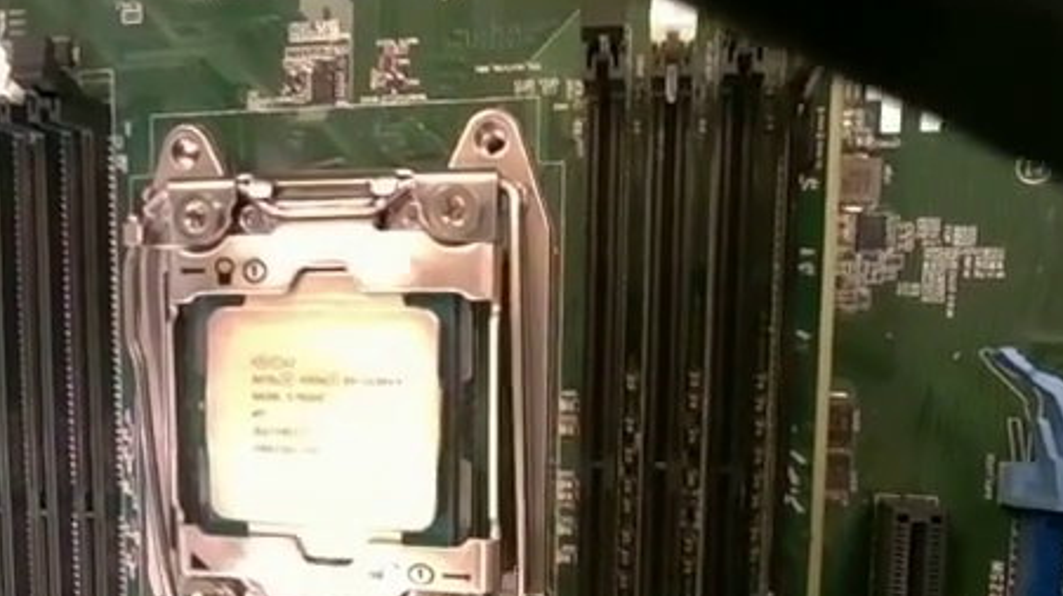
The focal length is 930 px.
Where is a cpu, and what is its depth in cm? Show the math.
Pixel: (321, 418)
Edge pixels: (206, 426), (439, 426)
Size in pixels = 439 - 206 = 233 px
Physical size ≈ 4.2 cm
Distance from the camera = focal length × physical size / size in pixels = 930 × 4.2 / 233 = 16.8 cm
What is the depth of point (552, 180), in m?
0.153
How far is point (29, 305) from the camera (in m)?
0.175
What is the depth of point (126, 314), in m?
0.172
